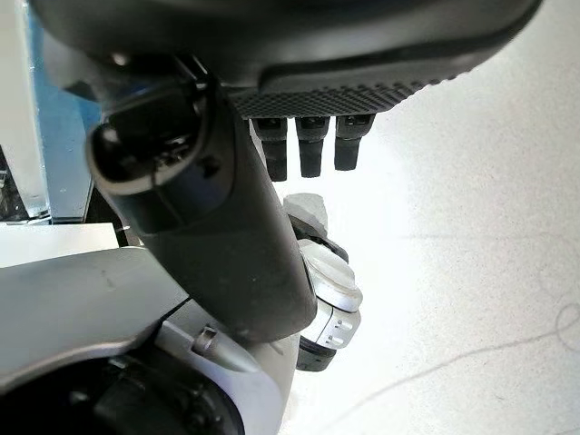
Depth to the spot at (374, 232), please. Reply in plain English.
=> Maybe 60.0 cm.
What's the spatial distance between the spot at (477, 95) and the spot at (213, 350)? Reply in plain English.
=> Straight line: 71.0 cm.
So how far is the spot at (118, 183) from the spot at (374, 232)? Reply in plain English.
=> Best guess: 58.9 cm.
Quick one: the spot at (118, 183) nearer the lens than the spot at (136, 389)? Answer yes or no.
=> Yes
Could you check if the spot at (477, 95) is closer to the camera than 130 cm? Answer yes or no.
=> Yes
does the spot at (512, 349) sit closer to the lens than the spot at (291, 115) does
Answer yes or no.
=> No
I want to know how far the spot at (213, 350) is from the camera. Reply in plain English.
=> About 9.4 cm.
